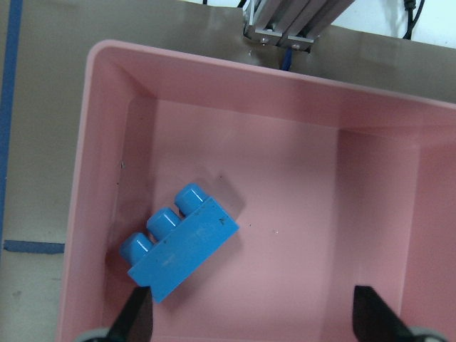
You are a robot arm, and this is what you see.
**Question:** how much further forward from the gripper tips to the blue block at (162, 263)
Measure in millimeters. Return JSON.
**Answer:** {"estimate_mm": 122}

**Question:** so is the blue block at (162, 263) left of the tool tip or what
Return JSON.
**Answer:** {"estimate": true}

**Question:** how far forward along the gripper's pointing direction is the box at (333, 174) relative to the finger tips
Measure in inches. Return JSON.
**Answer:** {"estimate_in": 8.3}

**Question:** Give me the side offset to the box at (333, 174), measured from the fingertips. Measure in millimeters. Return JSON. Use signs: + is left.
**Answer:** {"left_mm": -100}

